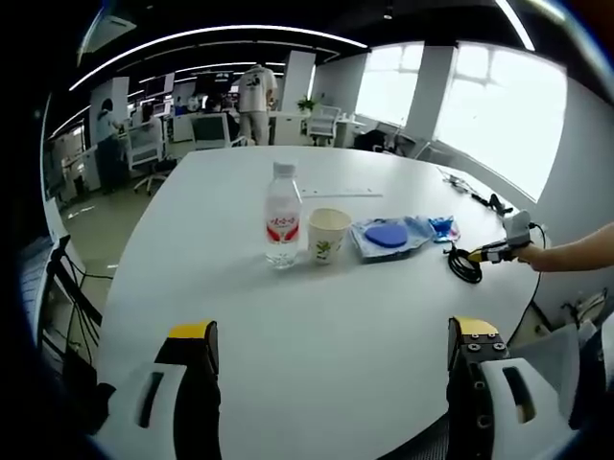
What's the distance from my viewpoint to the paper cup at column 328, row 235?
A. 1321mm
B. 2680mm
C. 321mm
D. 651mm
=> C.
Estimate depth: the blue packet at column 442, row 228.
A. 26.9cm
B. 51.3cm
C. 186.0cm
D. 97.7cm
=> B.
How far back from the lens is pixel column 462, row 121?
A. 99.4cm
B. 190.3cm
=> B.
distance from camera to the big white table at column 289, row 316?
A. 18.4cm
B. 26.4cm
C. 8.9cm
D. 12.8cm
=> B.
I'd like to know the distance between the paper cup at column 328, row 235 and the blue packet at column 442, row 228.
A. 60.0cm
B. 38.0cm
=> B.
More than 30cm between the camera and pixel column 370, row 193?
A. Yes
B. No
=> A.
